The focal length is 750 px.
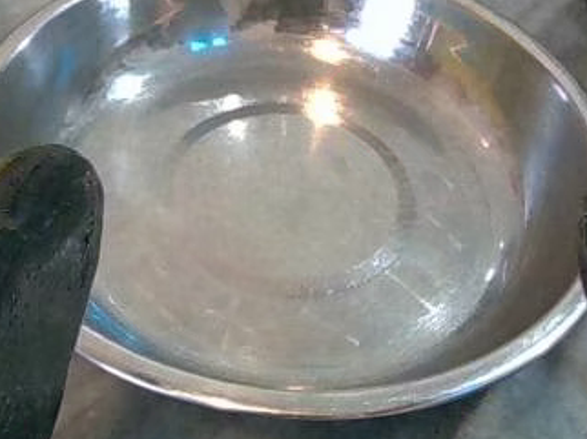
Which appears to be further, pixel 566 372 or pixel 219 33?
pixel 219 33

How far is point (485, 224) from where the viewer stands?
0.205m

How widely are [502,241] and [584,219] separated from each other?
0.333 ft

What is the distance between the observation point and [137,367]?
141mm

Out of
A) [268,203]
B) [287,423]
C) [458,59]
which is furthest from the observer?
[458,59]

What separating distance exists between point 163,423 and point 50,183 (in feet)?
0.299

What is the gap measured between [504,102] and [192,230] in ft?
0.332

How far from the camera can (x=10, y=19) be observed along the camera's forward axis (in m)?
0.250

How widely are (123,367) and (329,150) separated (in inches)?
4.06

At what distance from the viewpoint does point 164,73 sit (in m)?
0.228

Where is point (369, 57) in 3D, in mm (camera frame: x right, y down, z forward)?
(25, -53, 240)

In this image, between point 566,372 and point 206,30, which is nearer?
point 566,372

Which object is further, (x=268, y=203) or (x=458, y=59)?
(x=458, y=59)

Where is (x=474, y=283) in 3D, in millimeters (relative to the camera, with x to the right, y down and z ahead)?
(47, 16, 193)

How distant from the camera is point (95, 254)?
0.336 ft

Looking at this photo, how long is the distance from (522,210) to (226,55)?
10.3 centimetres

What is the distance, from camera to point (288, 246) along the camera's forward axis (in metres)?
0.199

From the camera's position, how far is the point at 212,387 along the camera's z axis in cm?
13.9

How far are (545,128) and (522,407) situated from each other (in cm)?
7.9

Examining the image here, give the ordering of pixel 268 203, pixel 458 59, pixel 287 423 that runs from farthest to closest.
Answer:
pixel 458 59
pixel 268 203
pixel 287 423

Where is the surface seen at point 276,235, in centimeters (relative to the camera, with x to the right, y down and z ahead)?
(-0.4, 0.4, 20.1)

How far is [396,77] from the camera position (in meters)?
0.237

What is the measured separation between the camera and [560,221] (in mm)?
192
